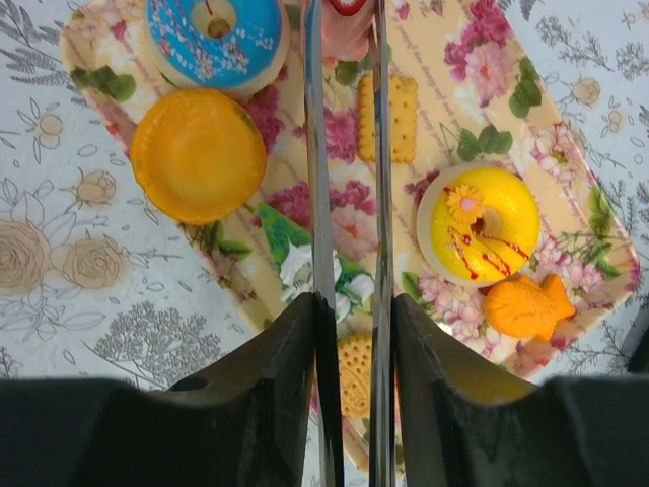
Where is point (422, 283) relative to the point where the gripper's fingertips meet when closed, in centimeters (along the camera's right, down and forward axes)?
(4.7, 0.3, 10.4)

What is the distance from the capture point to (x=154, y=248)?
242 millimetres

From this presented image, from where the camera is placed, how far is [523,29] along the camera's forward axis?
0.854 ft

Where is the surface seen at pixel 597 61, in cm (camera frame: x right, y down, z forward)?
(17.4, -11.6, 26.6)

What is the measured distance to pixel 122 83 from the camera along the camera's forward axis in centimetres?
23.5

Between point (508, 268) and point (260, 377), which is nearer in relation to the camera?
point (260, 377)

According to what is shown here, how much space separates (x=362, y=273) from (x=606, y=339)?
0.597 ft

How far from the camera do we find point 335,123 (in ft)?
0.80

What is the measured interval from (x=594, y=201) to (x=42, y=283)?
316mm

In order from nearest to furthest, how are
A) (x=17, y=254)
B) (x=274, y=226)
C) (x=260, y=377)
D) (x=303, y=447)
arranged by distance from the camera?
(x=260, y=377), (x=303, y=447), (x=274, y=226), (x=17, y=254)

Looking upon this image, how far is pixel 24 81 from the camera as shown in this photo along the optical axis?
233mm

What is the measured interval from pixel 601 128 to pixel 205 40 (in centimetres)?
24.1

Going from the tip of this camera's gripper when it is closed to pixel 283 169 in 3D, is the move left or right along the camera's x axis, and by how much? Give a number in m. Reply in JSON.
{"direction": "left", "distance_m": 0.032}

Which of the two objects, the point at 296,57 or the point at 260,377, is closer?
the point at 260,377

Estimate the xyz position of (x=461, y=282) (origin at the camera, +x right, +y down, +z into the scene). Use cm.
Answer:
(7.6, 2.2, 23.7)

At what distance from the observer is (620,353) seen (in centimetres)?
27.4

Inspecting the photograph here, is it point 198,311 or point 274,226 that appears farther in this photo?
point 198,311

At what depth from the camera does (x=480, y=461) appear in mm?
47

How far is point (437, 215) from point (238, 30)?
13.3 cm

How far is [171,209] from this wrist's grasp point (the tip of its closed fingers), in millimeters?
112

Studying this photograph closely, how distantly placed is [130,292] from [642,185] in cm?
32.1

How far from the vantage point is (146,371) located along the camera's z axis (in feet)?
0.80

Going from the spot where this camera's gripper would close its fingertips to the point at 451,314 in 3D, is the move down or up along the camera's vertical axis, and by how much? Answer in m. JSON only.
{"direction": "down", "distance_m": 0.022}

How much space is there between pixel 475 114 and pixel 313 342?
0.635 ft

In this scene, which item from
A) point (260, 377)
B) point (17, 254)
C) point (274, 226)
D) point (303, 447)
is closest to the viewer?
point (260, 377)

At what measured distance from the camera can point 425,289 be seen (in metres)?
0.25

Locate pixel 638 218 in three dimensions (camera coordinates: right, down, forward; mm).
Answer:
(207, -17, 273)
